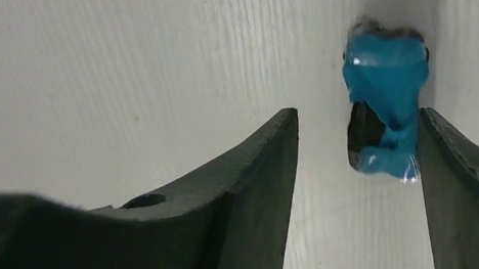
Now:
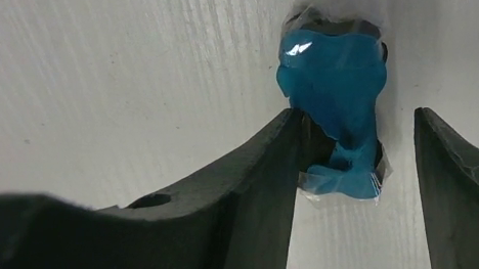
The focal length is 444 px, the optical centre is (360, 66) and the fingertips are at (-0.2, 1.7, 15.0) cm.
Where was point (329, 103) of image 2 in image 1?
[383, 94]
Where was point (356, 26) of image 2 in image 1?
[406, 33]
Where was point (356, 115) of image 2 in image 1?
[403, 104]
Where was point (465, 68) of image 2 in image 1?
out of view
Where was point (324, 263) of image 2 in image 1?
[365, 244]
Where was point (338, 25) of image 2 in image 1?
[392, 32]
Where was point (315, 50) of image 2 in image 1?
[373, 51]
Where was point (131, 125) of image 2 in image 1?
[219, 109]
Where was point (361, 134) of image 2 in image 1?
[407, 120]
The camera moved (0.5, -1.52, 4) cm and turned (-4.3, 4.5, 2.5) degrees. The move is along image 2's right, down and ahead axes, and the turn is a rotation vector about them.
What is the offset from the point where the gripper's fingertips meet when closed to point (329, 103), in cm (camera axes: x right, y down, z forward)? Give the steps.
Match in image 1: (383, 94)
Lens distortion: small
With the camera's turn undone = (383, 94) rotated by (4.3, -4.5, -2.5) degrees = (349, 60)
Shift in y = 60 - 103 = -43 px
Pixels from centre = 60 - 66 = -6 px
Depth = (focal length * move down - pixels from centre * move ahead) / shift = (444 * (-1.52) - (-6) * 4) / (-43) = (-674.88 - (-24)) / (-43) = -650.88 / (-43) = 15.1 cm
Right of the camera = (x - centre x) * depth / focal length = (329 - 360) * 15.1 / 444 = -1.1 cm
Down from the camera = (y - centre y) * depth / focal length = (103 - 66) * 15.1 / 444 = 1.3 cm
From the fingertips = (right, down, depth) - fingertips = (-1.1, 1.3, 15.1) - (-0.2, 1.7, 15.0) = (-0.9, -0.4, 0.1) cm
Would closing now pinch that exact spot? yes
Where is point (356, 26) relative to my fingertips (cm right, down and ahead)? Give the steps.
Match in image 1: (406, 33)
Lens distortion: small
With the camera's turn undone = (406, 33) rotated by (4.3, -4.5, -2.5) degrees = (369, -2)
Shift in y = -2 - 26 = -28 px
Pixels from centre = -2 - 66 = -68 px
Depth = (focal length * move down - pixels from centre * move ahead) / shift = (444 * (-1.52) - (-68) * 4) / (-28) = (-674.88 - (-272)) / (-28) = -402.88 / (-28) = 14.4 cm
Right of the camera = (x - centre x) * depth / focal length = (356 - 360) * 14.4 / 444 = -0.1 cm
Down from the camera = (y - centre y) * depth / focal length = (26 - 66) * 14.4 / 444 = -1.3 cm
From the fingertips = (right, down, depth) - fingertips = (-0.1, -1.3, 14.4) - (-0.2, 1.7, 15.0) = (0.1, -3.0, -0.6) cm
Would closing now pinch that exact spot? no
